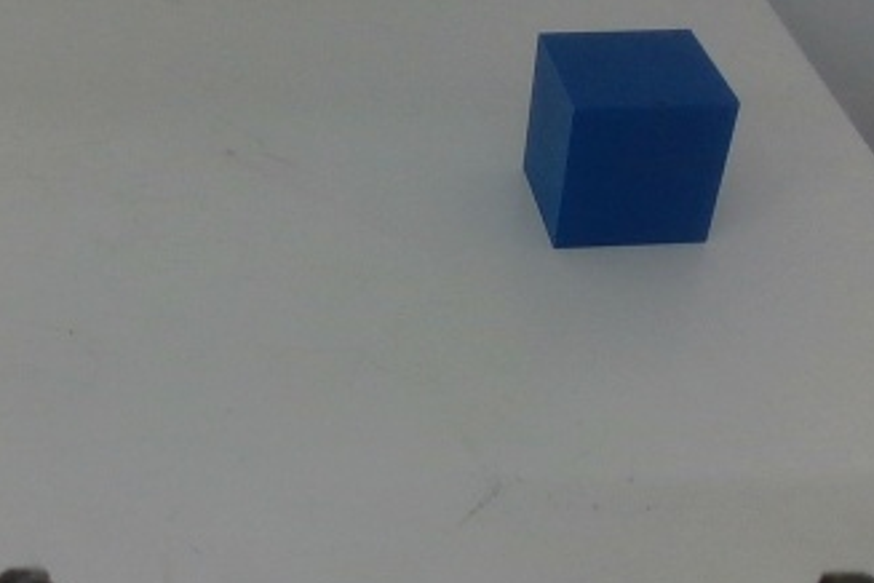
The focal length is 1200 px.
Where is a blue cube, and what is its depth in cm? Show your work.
Location: (634, 105)
Edge pixels: (628, 34), (633, 242)
Apparent size = √((633 - 628)² + (242 - 34)²) = 208 px
True size ≈ 6.6 cm
Distance from the camera = focal length × true size / apparent size = 1200 × 6.6 / 208 = 38.1 cm
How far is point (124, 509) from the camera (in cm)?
29.6
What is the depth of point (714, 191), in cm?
37.5
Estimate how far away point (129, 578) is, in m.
0.279
